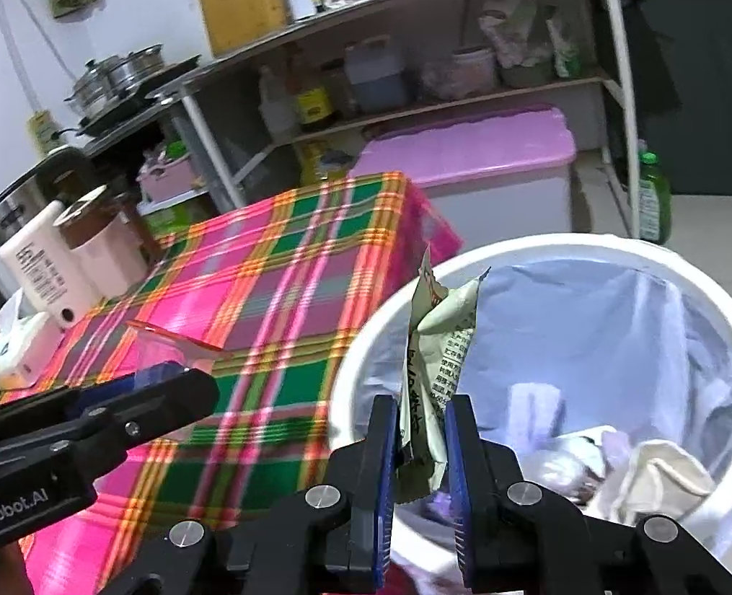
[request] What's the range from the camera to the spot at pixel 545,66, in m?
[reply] 0.962 m
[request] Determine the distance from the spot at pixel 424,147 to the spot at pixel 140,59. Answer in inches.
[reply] 36.2 in
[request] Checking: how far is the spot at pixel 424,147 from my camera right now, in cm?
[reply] 104.7 cm
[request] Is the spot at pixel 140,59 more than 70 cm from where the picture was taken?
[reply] yes
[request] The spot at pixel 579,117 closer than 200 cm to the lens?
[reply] yes
